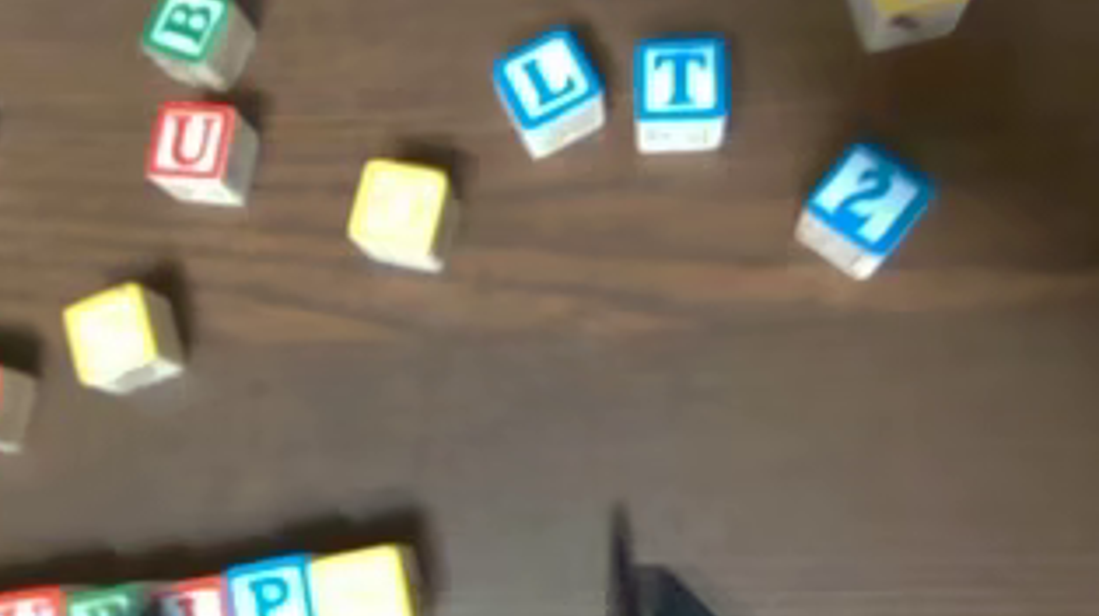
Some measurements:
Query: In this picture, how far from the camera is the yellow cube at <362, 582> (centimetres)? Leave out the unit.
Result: 37.1
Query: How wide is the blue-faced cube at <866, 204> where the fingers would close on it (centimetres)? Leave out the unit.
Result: 2.9
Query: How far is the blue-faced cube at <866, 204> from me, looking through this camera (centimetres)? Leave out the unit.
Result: 36.4
